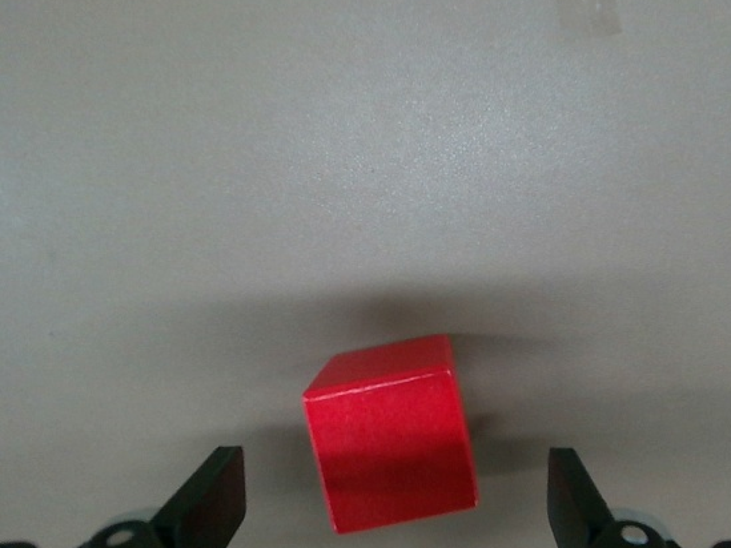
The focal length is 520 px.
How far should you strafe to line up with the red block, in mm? left 5 mm
